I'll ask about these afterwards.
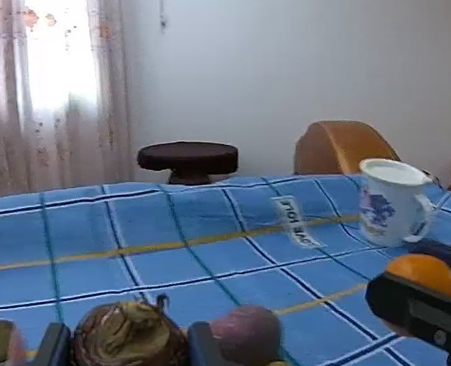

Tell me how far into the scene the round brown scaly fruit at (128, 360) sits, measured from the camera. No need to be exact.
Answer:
0.1 meters.
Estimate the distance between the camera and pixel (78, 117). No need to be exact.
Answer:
2.0 meters.
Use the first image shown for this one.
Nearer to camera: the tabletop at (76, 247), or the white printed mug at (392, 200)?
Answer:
The tabletop.
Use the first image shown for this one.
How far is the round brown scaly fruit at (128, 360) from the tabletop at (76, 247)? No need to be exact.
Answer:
0.3 meters.
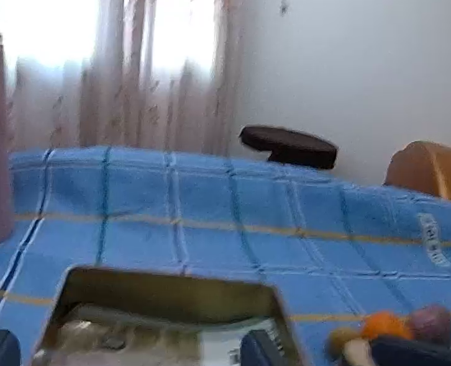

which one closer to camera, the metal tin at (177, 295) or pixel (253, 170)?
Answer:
The metal tin at (177, 295).
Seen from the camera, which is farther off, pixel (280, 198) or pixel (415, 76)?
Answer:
Pixel (415, 76).
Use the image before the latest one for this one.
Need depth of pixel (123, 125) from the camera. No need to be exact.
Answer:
2.5 meters.
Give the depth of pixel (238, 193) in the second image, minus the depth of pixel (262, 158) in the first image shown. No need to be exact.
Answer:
-2.2 meters.
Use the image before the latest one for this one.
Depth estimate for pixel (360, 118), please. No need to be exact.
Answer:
2.6 meters.
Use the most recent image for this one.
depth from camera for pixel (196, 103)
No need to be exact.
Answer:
2.2 meters.
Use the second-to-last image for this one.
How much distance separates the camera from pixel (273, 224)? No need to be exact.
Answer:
0.5 meters.
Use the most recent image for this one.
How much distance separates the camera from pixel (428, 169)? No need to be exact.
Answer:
1.5 meters.
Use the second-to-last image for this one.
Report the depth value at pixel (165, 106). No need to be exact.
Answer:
2.6 meters.
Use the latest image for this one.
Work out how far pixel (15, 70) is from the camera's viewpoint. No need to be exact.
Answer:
1.0 meters.
